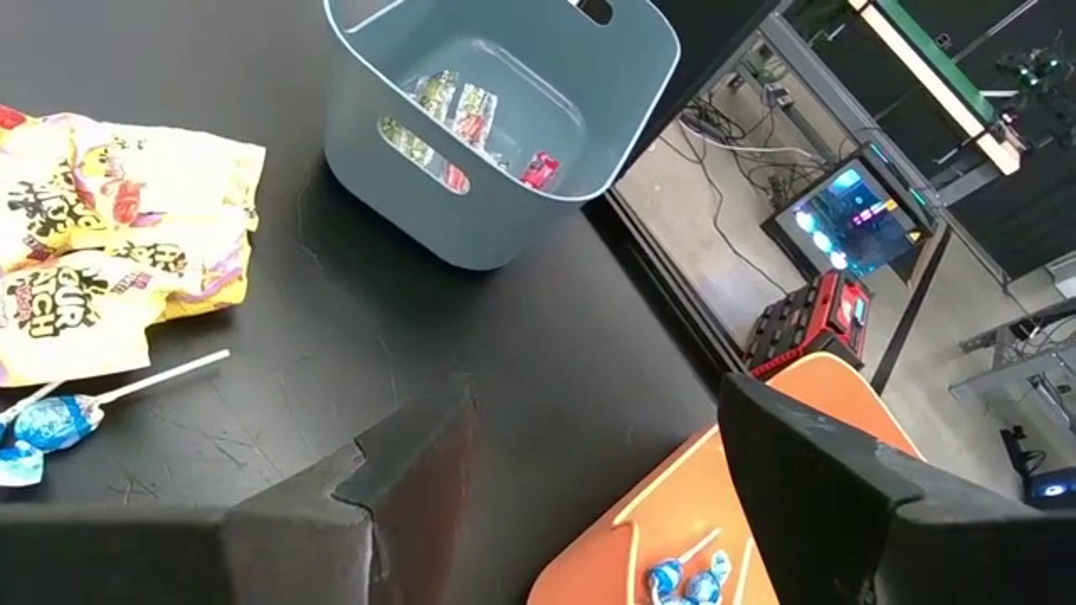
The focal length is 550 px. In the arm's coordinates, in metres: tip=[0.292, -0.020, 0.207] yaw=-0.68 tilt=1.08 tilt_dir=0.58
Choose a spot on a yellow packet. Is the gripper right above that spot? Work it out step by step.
Yellow packet: at (84, 301)
Spot straight below the gripper: (344, 573)
Error right in the image ≈ -0.131 m
Error up in the image ≈ 0.078 m
Image right, in the arm's axes = (cos(yaw), sin(yaw)) = (cos(-0.68), sin(-0.68)) = (0.778, -0.629)
Image up, in the arm's axes = (-sin(yaw), cos(yaw)) = (0.629, 0.778)
Move = error right * image right + error up * image up = -0.131 * (0.778, -0.629) + 0.078 * (0.629, 0.778) = (-0.053, 0.143) m
Target = tip + move = (0.292, -0.020) + (-0.053, 0.143) = (0.239, 0.123) m
Distance to move = sqrt((-0.053)^2 + 0.143^2) = 0.153 m
Lined up (within 0.02 m)? 0.153 >= 0.02, so no
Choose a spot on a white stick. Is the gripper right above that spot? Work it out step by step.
White stick: at (219, 355)
Spot straight below the gripper: (344, 573)
Error right in the image ≈ -0.084 m
Error up in the image ≈ 0.091 m
Image right, in the arm's axes = (cos(yaw), sin(yaw)) = (cos(-0.68), sin(-0.68)) = (0.778, -0.629)
Image up, in the arm's axes = (-sin(yaw), cos(yaw)) = (0.629, 0.778)
Move = error right * image right + error up * image up = -0.084 * (0.778, -0.629) + 0.091 * (0.629, 0.778) = (-0.008, 0.124) m
Target = tip + move = (0.292, -0.020) + (-0.008, 0.124) = (0.284, 0.104) m
Distance to move = sqrt((-0.008)^2 + 0.124^2) = 0.124 m
Lined up (within 0.02 m)? 0.124 >= 0.02, so no
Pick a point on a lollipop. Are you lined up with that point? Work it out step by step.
Lollipop: at (58, 420)
Spot straight below the gripper: (344, 573)
Error right in the image ≈ -0.127 m
Error up in the image ≈ 0.040 m
Image right, in the arm's axes = (cos(yaw), sin(yaw)) = (cos(-0.68), sin(-0.68)) = (0.778, -0.629)
Image up, in the arm's axes = (-sin(yaw), cos(yaw)) = (0.629, 0.778)
Move = error right * image right + error up * image up = -0.127 * (0.778, -0.629) + 0.040 * (0.629, 0.778) = (-0.074, 0.111) m
Target = tip + move = (0.292, -0.020) + (-0.074, 0.111) = (0.218, 0.091) m
Distance to move = sqrt((-0.074)^2 + 0.111^2) = 0.133 m
Lined up (within 0.02 m)? 0.133 >= 0.02, so no
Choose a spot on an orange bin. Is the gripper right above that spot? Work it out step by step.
Orange bin: at (681, 503)
Spot straight below the gripper: (344, 573)
Error right in the image ≈ 0.217 m
Error up in the image ≈ 0.066 m
Image right, in the arm's axes = (cos(yaw), sin(yaw)) = (cos(-0.68), sin(-0.68)) = (0.778, -0.629)
Image up, in the arm's axes = (-sin(yaw), cos(yaw)) = (0.629, 0.778)
Move = error right * image right + error up * image up = 0.217 * (0.778, -0.629) + 0.066 * (0.629, 0.778) = (0.210, -0.085) m
Target = tip + move = (0.292, -0.020) + (0.210, -0.085) = (0.502, -0.105) m
Distance to move = sqrt(0.210^2 + (-0.085)^2) = 0.227 m
Lined up (within 0.02 m)? 0.227 >= 0.02, so no
